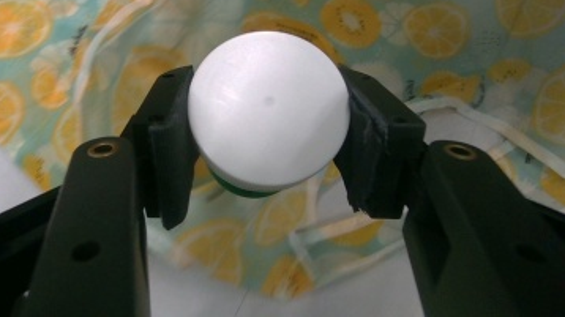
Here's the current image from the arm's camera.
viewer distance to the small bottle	0.077 m
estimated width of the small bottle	0.038 m
